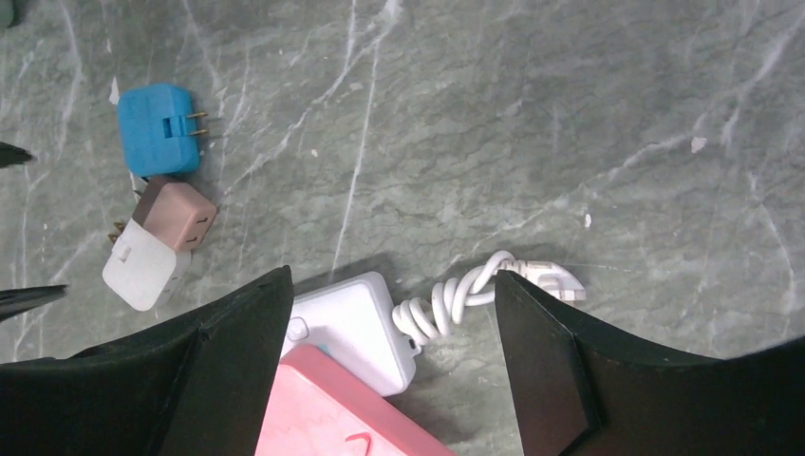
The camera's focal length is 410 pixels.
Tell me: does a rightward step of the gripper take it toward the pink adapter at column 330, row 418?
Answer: Nope.
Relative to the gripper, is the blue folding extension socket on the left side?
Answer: Yep.
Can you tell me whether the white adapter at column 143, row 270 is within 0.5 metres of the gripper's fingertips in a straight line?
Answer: Yep.
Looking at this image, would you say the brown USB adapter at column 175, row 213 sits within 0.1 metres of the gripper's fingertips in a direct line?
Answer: Nope.
